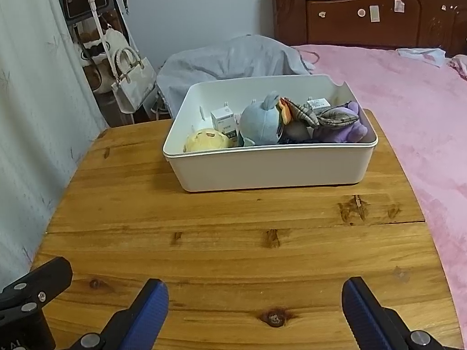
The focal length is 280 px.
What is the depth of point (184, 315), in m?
0.315
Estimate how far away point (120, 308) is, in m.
0.322
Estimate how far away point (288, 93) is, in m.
0.546
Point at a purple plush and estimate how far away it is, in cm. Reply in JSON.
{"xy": [343, 130], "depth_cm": 40.1}
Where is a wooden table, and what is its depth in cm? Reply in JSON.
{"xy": [234, 260], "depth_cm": 36.1}
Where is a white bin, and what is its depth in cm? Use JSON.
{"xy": [275, 171], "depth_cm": 40.4}
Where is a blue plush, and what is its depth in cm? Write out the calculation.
Pixel: (261, 123)
Endpoints: (239, 119), (280, 118)
Size in the image = √((280 − 239)² + (119 − 118)²) = 41 px
True size ≈ 6.2 cm
Distance from the camera = focal length × true size ÷ size in the image = 280 × 6.2 ÷ 41 = 42.3 cm
